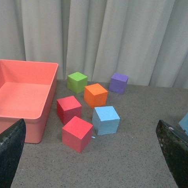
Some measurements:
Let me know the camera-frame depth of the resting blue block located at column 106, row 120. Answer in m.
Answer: Depth: 0.429 meters.
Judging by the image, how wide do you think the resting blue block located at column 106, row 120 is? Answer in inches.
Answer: Something like 3.4 inches.
